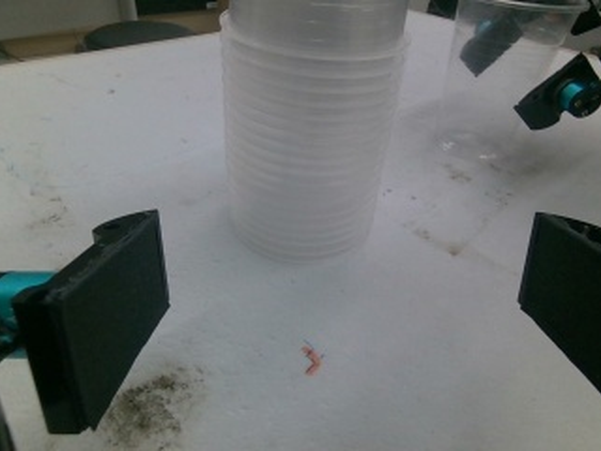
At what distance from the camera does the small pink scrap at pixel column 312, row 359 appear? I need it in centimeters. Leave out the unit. 14.3
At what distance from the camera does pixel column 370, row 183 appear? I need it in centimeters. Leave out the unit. 17.4
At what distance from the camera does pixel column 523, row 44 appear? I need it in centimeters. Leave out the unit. 22.0
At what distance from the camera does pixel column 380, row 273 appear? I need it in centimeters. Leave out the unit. 17.9
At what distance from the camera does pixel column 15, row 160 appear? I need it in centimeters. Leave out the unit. 22.7
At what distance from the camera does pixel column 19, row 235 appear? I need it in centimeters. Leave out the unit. 18.0
